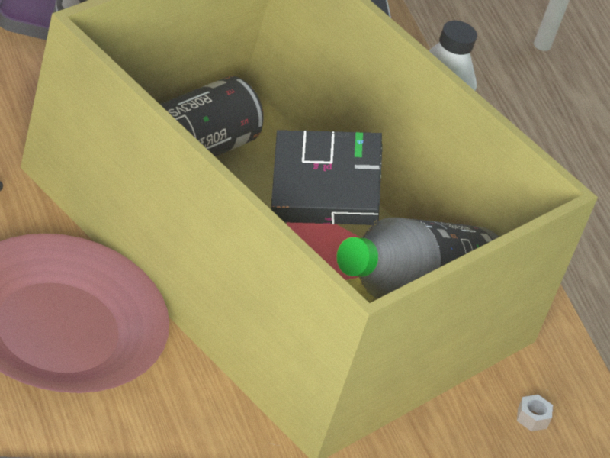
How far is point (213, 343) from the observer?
189.7 cm

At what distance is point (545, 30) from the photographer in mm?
3704

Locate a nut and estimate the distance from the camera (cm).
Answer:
(537, 408), 194.6 cm

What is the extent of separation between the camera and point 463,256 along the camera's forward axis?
71.20 inches

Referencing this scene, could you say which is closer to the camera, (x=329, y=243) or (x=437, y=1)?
(x=329, y=243)

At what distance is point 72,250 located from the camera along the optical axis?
6.344ft

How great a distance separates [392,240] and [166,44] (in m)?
0.312

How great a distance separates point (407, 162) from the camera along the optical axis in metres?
2.038

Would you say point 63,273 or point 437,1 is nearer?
point 63,273

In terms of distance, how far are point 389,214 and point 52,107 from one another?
321mm

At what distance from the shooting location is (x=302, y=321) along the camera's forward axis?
1801mm

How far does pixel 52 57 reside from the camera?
1925mm

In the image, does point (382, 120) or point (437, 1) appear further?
point (437, 1)

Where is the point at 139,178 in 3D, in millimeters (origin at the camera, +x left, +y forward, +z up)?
(132, 1893, 40)

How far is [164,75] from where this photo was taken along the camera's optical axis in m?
2.062

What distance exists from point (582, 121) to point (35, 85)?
5.457 feet

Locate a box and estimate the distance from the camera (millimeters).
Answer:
(327,177), 1862 millimeters

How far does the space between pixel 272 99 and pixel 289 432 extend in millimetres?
394

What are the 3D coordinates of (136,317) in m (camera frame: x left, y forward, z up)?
(0.135, 1.905, -0.071)
